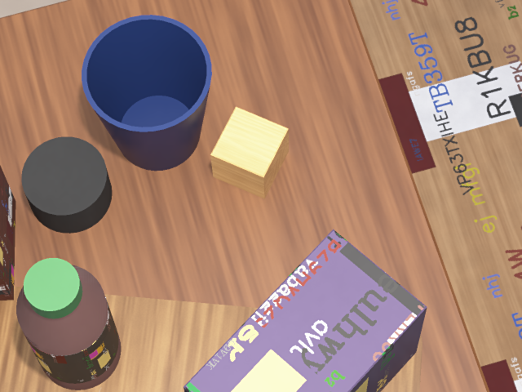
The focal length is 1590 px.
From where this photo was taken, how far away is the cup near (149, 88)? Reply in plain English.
The range from the camera to the cup near (149, 88) is 101.0 centimetres.
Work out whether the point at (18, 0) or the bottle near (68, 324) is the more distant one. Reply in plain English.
Given the point at (18, 0) and the bottle near (68, 324), the farther one from the lens is the point at (18, 0).
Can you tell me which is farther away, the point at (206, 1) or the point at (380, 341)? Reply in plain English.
As for the point at (206, 1) and the point at (380, 341), the farther away is the point at (206, 1).
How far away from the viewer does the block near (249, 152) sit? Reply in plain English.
The range from the camera to the block near (249, 152) is 96.6 centimetres.
